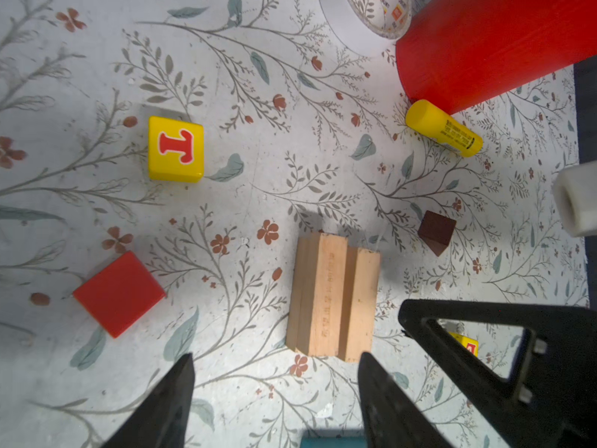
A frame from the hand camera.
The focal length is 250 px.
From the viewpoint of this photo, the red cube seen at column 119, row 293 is 12.0 centimeters away.
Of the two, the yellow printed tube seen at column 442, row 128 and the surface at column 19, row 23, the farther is the yellow printed tube seen at column 442, row 128.
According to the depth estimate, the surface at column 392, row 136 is 26.0 centimeters from the camera.
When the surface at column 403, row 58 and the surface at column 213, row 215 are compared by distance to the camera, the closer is the surface at column 213, row 215.
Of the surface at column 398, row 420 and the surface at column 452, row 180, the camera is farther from the surface at column 452, row 180.
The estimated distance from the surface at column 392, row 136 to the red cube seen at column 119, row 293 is 25.8 centimeters.
